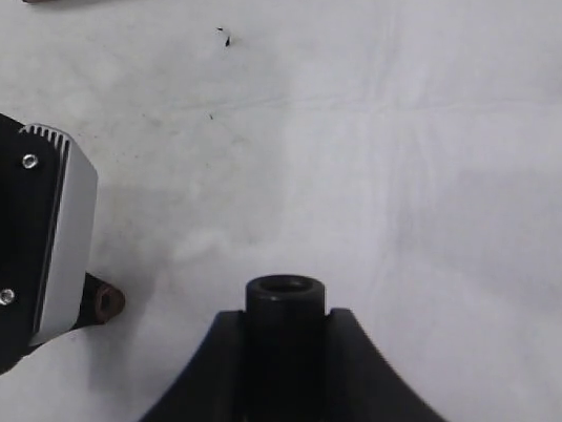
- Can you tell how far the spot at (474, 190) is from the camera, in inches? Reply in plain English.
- The spot at (474, 190) appears at a camera distance of 10.6 in.
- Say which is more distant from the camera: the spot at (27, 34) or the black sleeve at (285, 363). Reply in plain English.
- Of the spot at (27, 34) and the black sleeve at (285, 363), the camera is farther from the spot at (27, 34).
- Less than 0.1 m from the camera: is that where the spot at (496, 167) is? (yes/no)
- No.
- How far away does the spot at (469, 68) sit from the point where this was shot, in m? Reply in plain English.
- The camera sees the spot at (469, 68) at a depth of 0.283 m.
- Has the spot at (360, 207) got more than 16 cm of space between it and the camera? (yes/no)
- Yes.
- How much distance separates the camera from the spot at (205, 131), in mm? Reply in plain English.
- From the lens, the spot at (205, 131) is about 308 mm away.
